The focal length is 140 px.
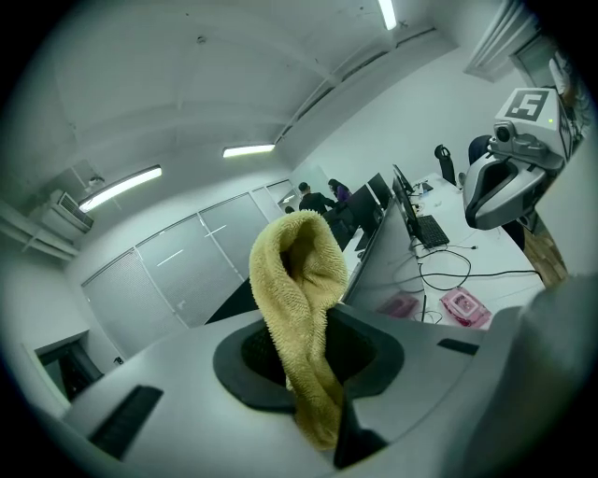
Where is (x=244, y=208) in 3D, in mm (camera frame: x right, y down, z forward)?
(-1148, -602, 2806)

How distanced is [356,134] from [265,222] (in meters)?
2.88

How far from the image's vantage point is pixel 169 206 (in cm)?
189.2

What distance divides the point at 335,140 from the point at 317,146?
0.53 m

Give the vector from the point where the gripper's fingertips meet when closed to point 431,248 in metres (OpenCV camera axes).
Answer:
(0.747, 0.012, 0.524)

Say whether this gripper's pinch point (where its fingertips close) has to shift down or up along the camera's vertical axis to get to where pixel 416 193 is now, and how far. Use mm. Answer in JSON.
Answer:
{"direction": "up", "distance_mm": 602}

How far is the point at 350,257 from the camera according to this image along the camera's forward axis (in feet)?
4.11

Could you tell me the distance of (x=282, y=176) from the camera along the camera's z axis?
3.79m

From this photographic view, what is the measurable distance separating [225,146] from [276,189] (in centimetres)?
164.6

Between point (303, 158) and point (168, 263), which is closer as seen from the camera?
point (168, 263)

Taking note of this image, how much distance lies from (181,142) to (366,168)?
12.678ft

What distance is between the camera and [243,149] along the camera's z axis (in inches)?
85.27

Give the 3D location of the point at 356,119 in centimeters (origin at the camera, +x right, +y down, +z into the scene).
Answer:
(127.4, -265.2, 247.7)

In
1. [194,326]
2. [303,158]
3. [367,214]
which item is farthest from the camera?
[303,158]

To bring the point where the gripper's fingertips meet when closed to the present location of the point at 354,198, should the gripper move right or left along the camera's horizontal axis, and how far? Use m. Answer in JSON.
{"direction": "right", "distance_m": 0.417}

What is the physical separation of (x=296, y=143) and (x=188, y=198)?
310.5 cm

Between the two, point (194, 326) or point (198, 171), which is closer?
point (194, 326)

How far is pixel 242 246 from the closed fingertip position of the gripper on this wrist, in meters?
2.69

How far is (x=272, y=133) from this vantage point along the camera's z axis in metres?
3.35

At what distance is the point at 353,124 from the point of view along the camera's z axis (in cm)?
257.5

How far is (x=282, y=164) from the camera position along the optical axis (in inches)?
155.47

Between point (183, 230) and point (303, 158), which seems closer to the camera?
point (183, 230)

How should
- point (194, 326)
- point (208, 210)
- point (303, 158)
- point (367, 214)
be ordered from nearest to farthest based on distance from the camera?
point (367, 214)
point (194, 326)
point (208, 210)
point (303, 158)

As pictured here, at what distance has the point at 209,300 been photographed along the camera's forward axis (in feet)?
6.38

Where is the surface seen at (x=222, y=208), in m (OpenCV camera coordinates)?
(-1.484, -0.560, 2.518)

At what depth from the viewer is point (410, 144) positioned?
2127 mm

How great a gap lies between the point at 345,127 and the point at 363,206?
9.378 feet
